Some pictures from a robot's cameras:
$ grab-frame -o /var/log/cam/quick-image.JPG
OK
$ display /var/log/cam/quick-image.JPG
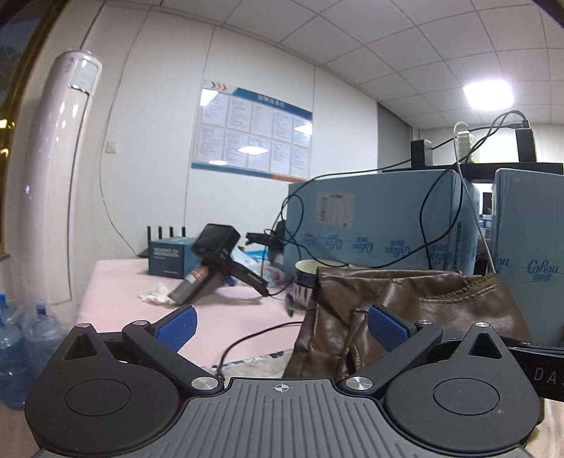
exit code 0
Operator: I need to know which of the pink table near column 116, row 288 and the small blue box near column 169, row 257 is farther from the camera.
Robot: The small blue box, I'd say.
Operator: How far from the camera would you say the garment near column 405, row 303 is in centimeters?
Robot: It's 25.4 centimeters away.
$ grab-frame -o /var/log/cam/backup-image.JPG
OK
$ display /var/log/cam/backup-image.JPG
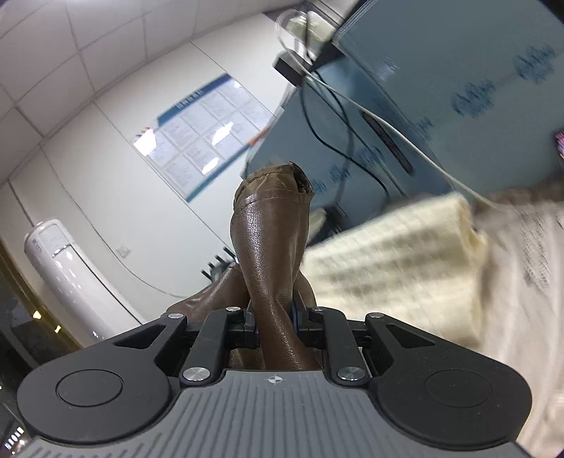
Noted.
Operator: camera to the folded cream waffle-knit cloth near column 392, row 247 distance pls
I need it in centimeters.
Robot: Depth: 24.6 centimeters.
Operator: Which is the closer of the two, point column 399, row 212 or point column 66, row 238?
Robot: That would be point column 399, row 212.
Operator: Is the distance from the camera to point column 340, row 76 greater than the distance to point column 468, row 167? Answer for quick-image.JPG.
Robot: yes
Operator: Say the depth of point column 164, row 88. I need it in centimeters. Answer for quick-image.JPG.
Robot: 173.7 centimeters from the camera.
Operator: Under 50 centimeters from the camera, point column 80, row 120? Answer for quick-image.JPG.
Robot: no
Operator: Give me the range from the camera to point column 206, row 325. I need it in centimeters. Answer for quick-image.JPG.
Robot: I'd say 37.4 centimeters.
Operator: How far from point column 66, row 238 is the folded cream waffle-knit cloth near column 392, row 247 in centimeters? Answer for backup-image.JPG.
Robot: roughly 189.2 centimeters
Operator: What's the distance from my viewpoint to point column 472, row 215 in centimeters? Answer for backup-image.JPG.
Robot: Its depth is about 24.6 centimeters.
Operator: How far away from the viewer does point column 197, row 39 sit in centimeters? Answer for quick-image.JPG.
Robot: 176.5 centimeters or so.
